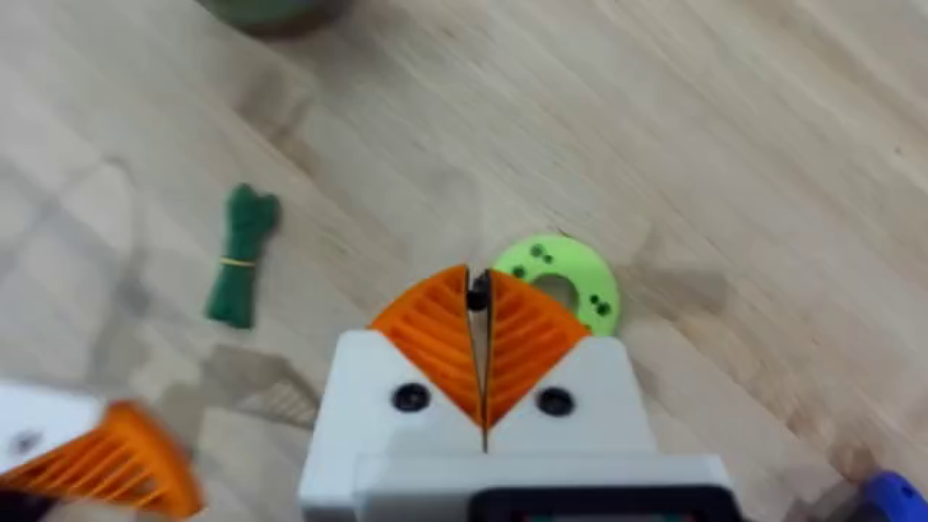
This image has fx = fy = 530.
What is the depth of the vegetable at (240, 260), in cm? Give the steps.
Real size ~ 9.3 cm
Endpoints: (225, 322), (257, 192)
Size in pixels = sqrt((257 - 225)**2 + (322 - 192)**2) = 134 px
Distance from the camera = focal length * real size / size in pixels = 530 * 9.3 / 134 = 36.8 cm
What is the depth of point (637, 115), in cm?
37.5
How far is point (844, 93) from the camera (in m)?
0.37
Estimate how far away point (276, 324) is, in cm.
38.3
